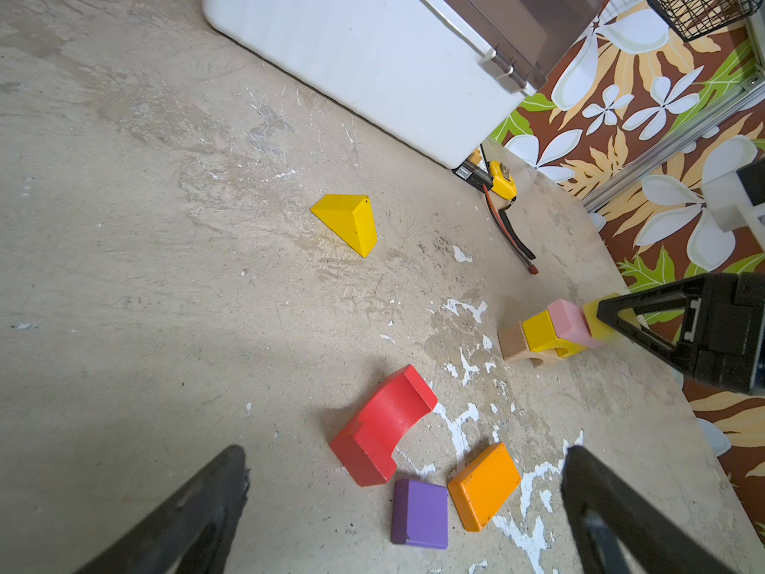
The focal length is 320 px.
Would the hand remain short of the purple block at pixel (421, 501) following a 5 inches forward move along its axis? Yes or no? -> no
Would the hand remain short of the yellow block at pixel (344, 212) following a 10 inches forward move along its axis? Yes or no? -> no
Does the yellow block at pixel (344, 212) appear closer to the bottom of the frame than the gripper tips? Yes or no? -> no
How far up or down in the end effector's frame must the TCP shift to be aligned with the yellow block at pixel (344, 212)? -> up by 0.8 inches
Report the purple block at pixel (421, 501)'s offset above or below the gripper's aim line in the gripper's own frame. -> down by 4.1 inches
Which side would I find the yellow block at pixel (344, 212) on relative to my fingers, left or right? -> left
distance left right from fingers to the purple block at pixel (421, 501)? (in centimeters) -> 1 centimeter right
